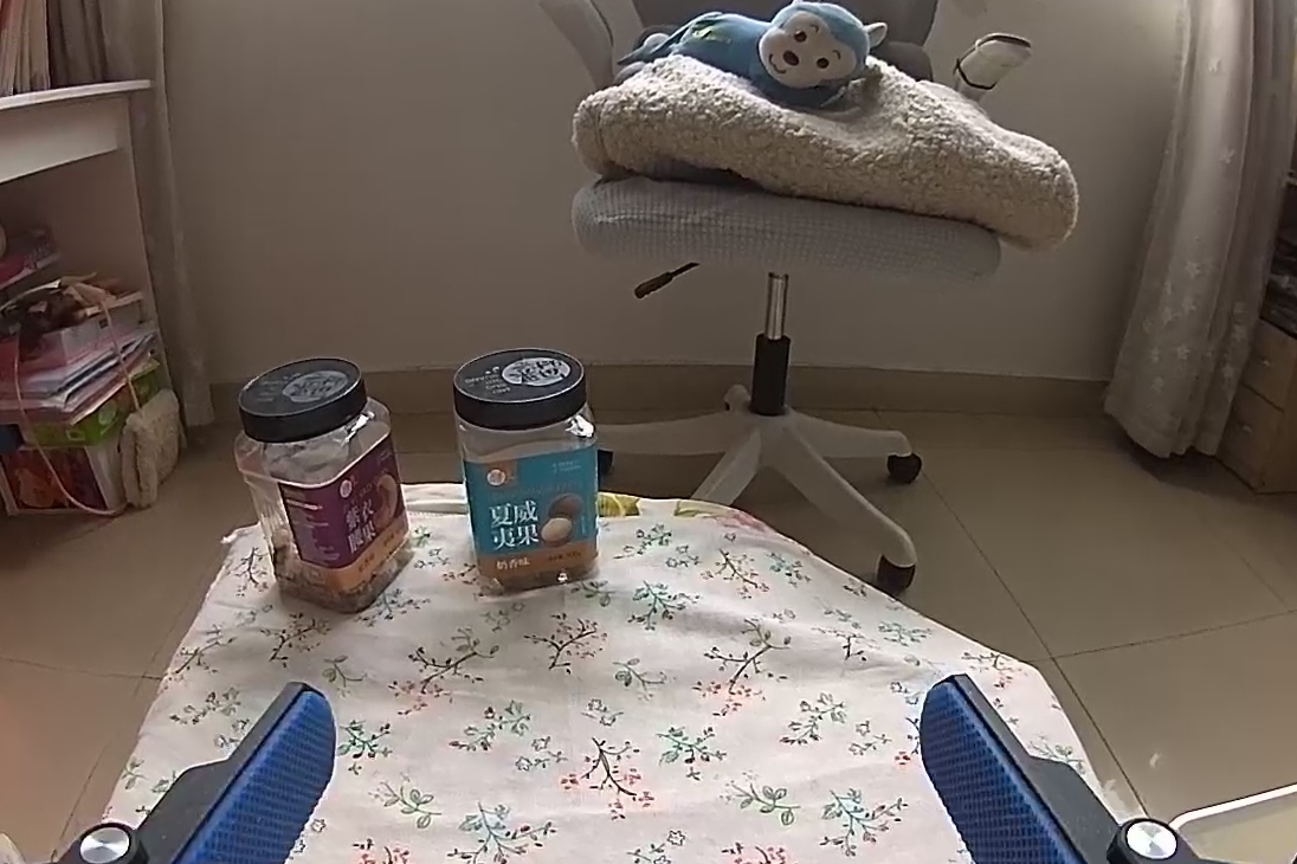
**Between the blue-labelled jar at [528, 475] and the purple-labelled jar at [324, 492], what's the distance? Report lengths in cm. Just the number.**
14.0

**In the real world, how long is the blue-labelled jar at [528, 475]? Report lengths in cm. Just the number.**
17.5

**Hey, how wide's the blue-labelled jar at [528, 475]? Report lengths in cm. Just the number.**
9.2

